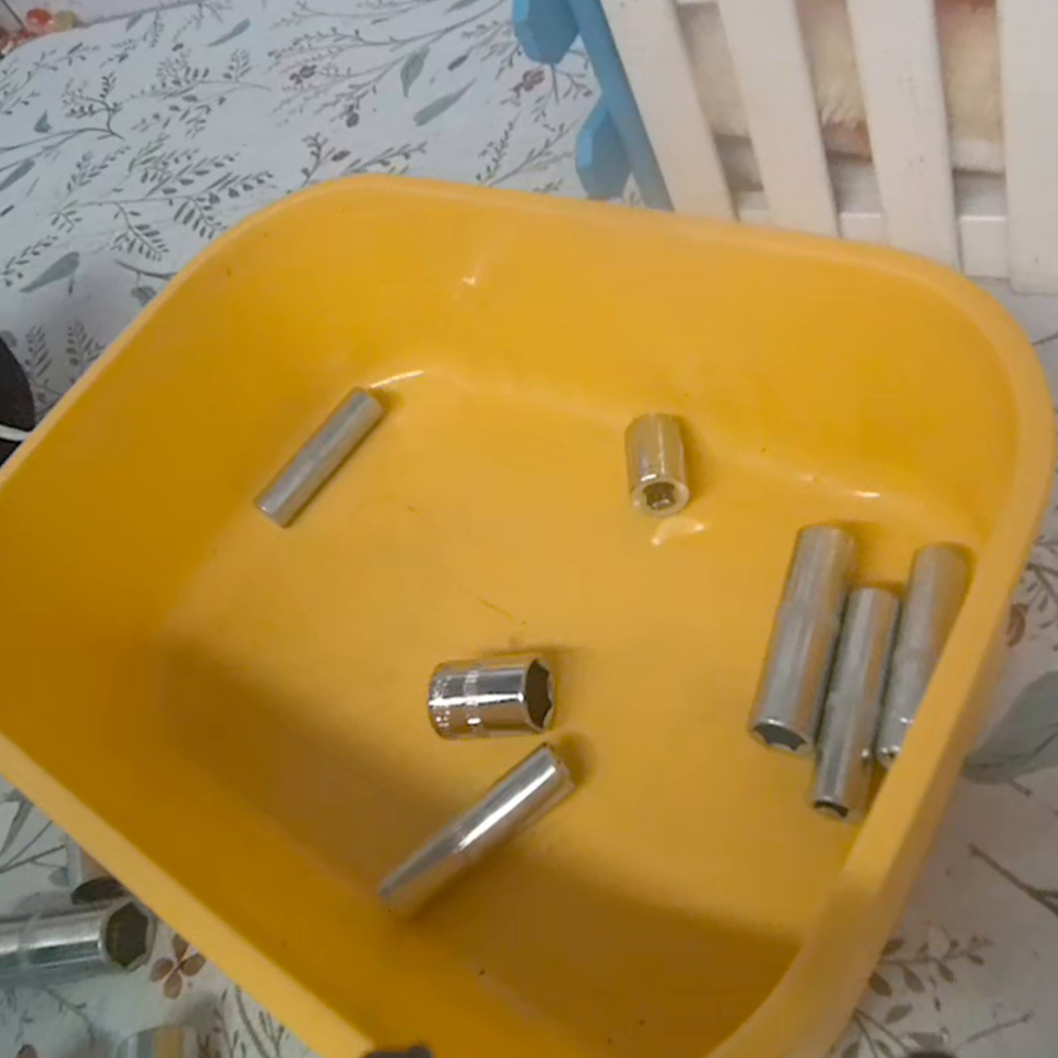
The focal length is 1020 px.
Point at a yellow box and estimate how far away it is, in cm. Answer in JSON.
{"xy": [173, 657], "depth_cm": 29.7}
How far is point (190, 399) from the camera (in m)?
0.297
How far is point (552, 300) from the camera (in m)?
0.274
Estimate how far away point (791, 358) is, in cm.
23.7
